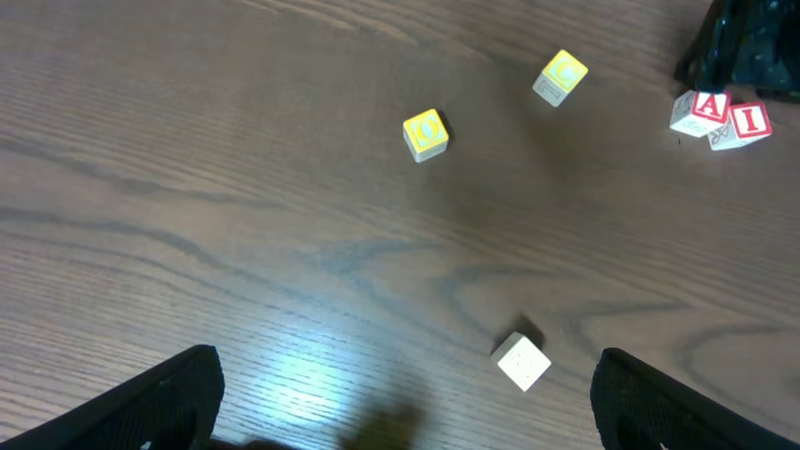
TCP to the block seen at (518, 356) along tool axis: 164 millimetres
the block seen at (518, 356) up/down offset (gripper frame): 155 millimetres down
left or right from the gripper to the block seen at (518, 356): Right
